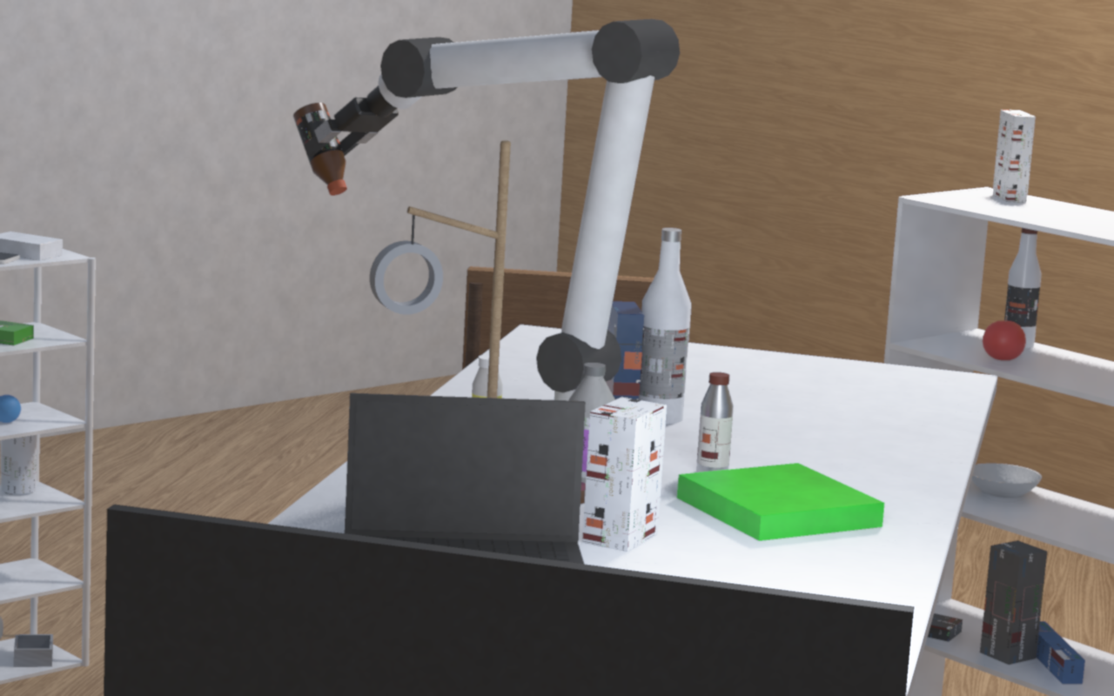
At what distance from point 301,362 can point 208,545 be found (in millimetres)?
4650

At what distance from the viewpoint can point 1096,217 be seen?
445.4 centimetres

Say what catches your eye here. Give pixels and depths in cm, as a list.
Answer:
- box [780,501]: 332.5 cm

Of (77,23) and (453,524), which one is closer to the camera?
(453,524)

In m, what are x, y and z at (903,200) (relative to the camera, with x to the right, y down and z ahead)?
(0.639, -0.272, 4.544)

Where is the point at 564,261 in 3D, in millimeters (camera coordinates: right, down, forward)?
(24, -279, 7930)

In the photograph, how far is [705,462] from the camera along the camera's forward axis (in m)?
3.556

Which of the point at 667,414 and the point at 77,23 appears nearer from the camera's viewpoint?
the point at 667,414

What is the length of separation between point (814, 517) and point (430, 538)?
527 mm

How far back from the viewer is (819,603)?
8.336ft

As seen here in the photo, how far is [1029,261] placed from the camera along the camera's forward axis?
460.6cm

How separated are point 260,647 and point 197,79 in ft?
14.289

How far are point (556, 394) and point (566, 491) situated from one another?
557 millimetres

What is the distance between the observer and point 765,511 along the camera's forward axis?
10.736 ft

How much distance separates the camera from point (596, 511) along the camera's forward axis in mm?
3194

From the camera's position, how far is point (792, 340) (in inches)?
285.17

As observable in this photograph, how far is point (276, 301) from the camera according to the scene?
720.9cm

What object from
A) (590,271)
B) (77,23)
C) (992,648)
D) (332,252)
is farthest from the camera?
(332,252)
